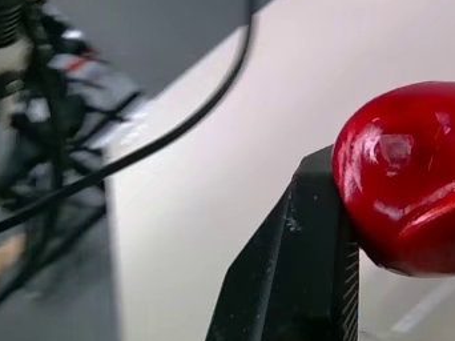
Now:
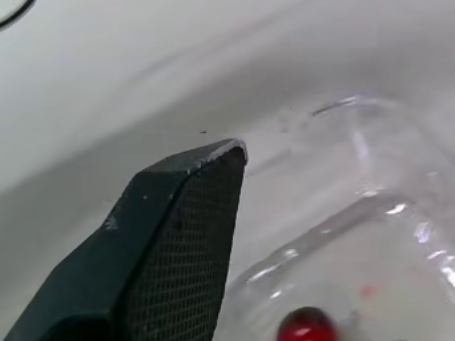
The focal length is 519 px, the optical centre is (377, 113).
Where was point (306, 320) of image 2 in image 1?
out of view
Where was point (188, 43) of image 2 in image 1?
[330, 121]
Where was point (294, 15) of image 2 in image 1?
[435, 59]
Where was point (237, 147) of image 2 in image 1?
on the gripper
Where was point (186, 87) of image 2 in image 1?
hidden
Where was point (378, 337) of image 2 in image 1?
out of view
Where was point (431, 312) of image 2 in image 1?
out of view
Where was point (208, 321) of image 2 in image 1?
on the gripper
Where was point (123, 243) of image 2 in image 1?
on the gripper
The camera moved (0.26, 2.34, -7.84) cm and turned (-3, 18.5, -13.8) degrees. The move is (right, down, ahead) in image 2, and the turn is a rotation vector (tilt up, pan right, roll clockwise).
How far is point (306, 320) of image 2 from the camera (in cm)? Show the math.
In image 1: out of view, so can't triangulate
Depth ~ 24.9 cm
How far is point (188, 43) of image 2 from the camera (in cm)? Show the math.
In image 1: (330, 121)
Lens distortion: small
Without the rotation = (330, 121) rotated by (3, -18.5, 13.8) degrees = (154, 59)
Disparity in x = 154 - 188 = -34 px
Pixels from centre = 154 - 377 = -223 px
Depth = (focal length * move right - pixels from centre * move ahead) / disparity = (519 * 0.26 - (-223) * (-7.84)) / (-34) = (134.94 - 1748.32) / (-34) = -1613.38 / (-34) = 47.5 cm
